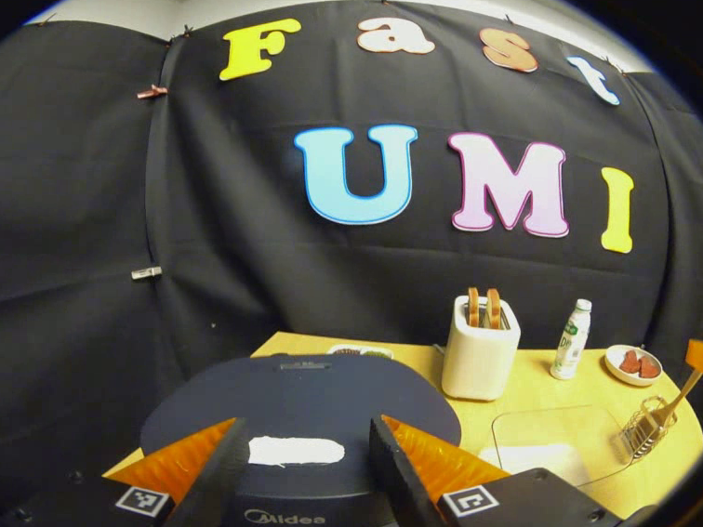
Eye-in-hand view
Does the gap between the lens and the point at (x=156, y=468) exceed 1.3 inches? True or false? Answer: True.
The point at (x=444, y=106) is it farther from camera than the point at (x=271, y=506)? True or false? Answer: True.
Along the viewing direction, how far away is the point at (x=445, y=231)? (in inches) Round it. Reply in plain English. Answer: From the look of it, the point at (x=445, y=231) is 30 inches from the camera.
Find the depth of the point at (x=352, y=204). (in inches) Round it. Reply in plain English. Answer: Measured from the camera, the point at (x=352, y=204) is 30 inches away.
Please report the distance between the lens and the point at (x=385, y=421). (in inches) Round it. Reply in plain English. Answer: The range from the camera to the point at (x=385, y=421) is 5 inches.
